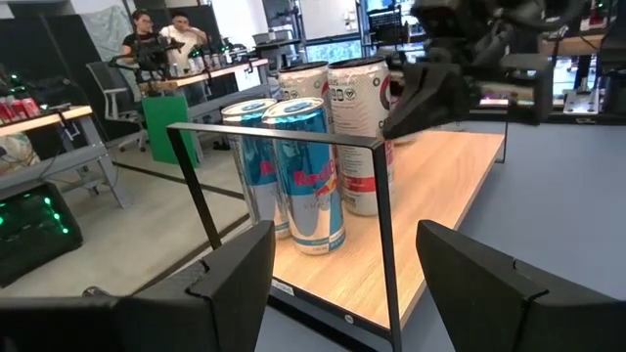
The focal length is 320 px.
how much to nudge the hand left or right for the blue-and-silver can @ <252, 148> Left by 0.068 meters
Looking at this photo, what's the depth of the blue-and-silver can @ <252, 148>? 0.289 meters
